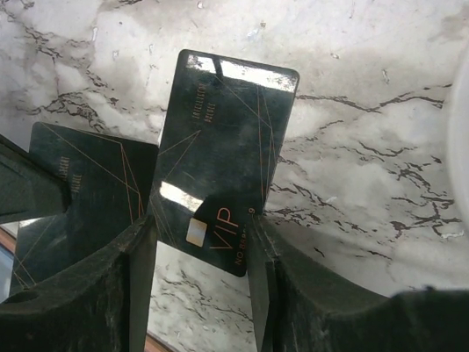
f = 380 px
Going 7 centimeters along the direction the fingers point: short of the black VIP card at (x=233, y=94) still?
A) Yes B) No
B
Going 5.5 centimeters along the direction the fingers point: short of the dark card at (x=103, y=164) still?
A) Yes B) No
B
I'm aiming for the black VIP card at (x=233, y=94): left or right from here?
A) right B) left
A
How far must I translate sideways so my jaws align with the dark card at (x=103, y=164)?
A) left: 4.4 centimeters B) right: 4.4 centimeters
A
